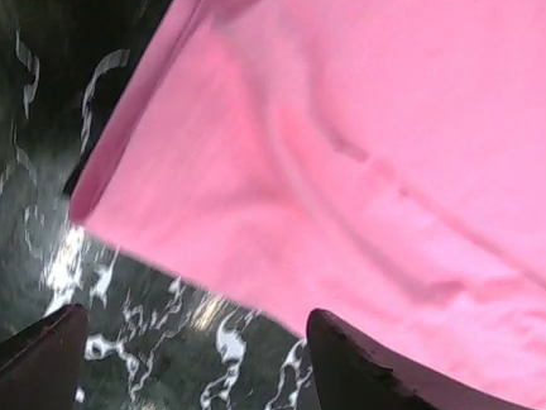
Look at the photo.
The gripper needs to line up with the pink cloth @ <354, 130>; what side-to-side move does that take?
A: left: 0.073 m
B: right: 0.073 m

B

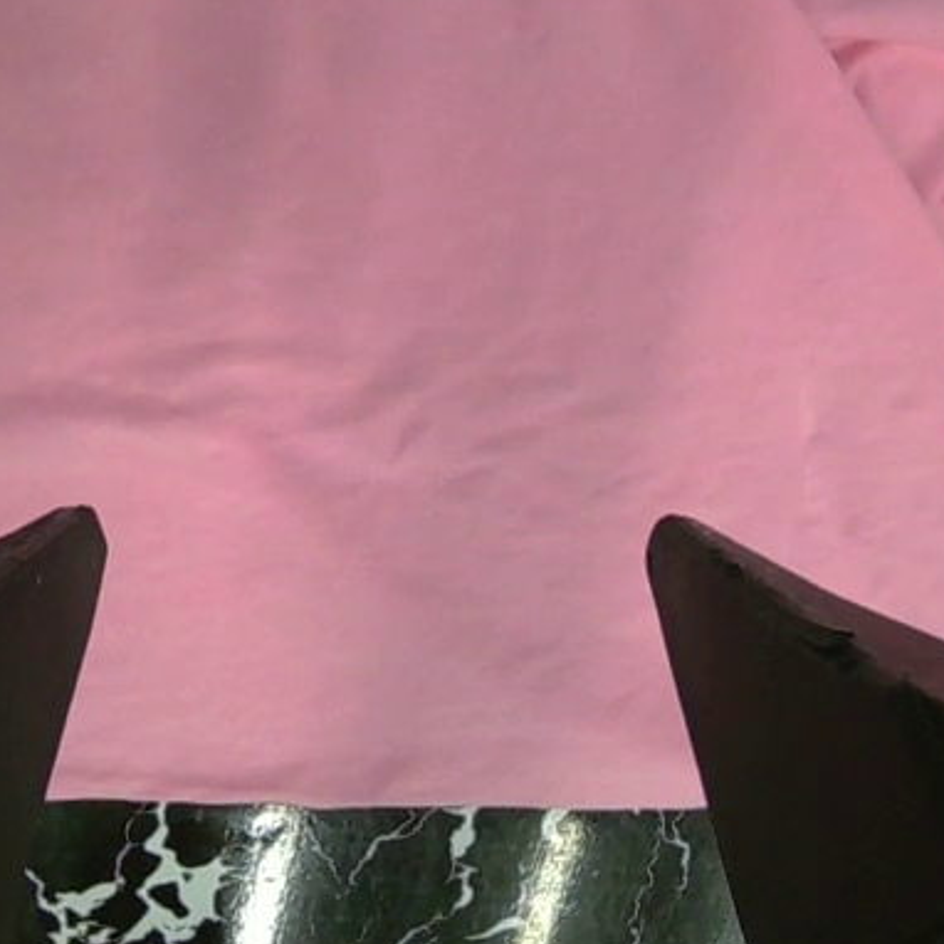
The gripper needs to line up with the pink cloth @ <391, 208>; what side-to-side move does that take (m)?

Right: 0.002 m

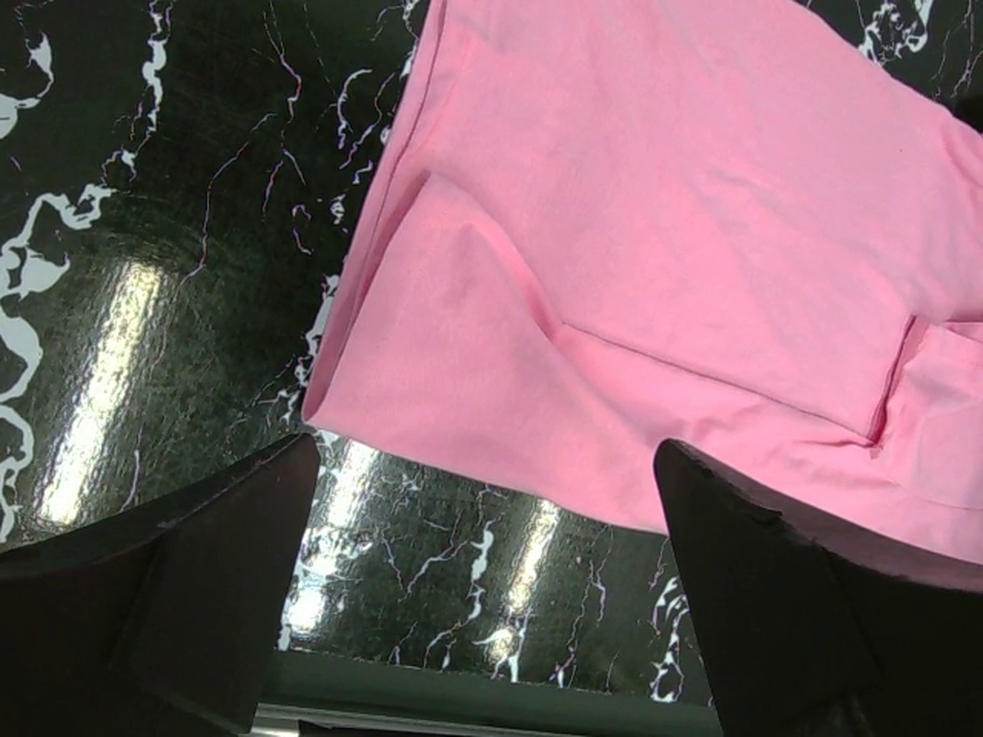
The gripper needs to line up with the pink cloth @ <656, 221>; what side-to-side move does that take?
A: right: 0.096 m
B: left: 0.096 m

A

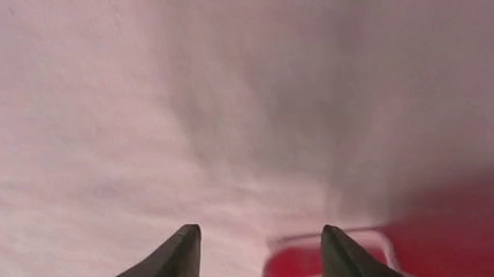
The gripper needs to line up with the pink cloth @ <123, 68>; what side-to-side move does that take?
A: left: 0.044 m
B: right: 0.044 m

A

